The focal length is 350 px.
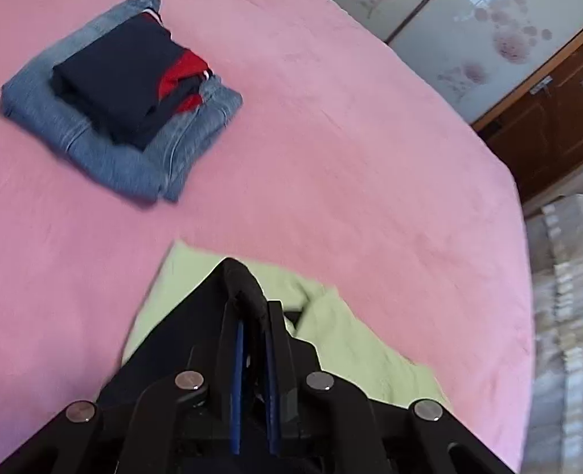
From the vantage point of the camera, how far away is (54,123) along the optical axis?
32.2 cm

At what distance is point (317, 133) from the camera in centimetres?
65.1

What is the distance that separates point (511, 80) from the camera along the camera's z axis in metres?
1.619

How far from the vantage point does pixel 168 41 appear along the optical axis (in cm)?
42.7

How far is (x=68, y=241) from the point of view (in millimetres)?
313

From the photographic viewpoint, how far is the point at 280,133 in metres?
0.588

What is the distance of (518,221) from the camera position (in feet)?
3.769

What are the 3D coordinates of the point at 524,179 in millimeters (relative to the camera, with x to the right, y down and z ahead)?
(2098, -476, 2601)

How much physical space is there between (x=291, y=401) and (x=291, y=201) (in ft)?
1.506

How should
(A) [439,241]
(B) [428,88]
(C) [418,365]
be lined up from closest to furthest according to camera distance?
1. (C) [418,365]
2. (A) [439,241]
3. (B) [428,88]

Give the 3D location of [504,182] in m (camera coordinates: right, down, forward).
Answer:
(0.901, -0.212, 1.261)

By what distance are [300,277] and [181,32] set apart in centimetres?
52.0

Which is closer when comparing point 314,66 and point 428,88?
point 314,66

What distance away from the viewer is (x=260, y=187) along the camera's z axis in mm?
502

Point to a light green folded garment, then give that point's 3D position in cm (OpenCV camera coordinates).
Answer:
(339,339), at (6.5, 13.5, 44.7)

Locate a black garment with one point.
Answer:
[168, 339]

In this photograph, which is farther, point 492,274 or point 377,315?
point 492,274

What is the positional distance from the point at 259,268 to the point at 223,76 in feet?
1.199

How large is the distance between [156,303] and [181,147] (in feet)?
0.660
